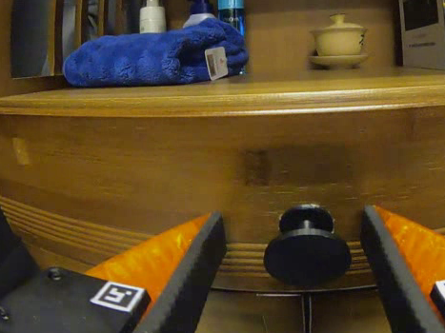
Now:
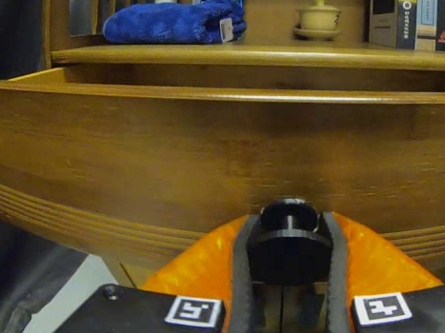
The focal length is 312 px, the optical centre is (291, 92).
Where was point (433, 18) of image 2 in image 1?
out of view
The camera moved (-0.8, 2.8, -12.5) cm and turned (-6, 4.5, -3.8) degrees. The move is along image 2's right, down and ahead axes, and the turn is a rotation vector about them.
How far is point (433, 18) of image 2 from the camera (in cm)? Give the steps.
In image 1: out of view, so can't triangulate
Depth ≈ 43.4 cm
